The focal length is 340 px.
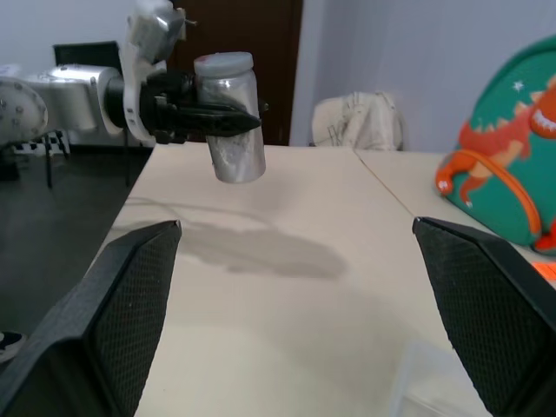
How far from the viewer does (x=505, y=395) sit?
2.55 inches

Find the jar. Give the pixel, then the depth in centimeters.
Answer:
(239, 161), 32.2 centimeters

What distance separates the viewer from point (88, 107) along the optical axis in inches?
11.76

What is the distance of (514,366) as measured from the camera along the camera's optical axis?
6.3 centimetres

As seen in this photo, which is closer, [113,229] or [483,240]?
[483,240]

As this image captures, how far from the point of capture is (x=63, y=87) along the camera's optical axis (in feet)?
0.934

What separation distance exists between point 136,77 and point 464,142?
498 millimetres

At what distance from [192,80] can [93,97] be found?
0.088 meters

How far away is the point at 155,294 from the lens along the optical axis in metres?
0.080

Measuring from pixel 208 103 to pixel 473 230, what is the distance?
244mm

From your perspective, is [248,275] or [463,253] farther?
[248,275]

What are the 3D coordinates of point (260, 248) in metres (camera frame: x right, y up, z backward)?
(-0.015, -0.049, -0.392)

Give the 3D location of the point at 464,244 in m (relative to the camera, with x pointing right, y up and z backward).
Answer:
(0.044, -0.009, -0.078)

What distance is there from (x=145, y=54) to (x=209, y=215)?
21.9 cm

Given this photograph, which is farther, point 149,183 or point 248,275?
point 149,183

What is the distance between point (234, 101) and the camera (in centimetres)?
28.6

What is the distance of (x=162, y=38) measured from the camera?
264mm

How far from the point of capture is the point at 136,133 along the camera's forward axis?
30.0cm
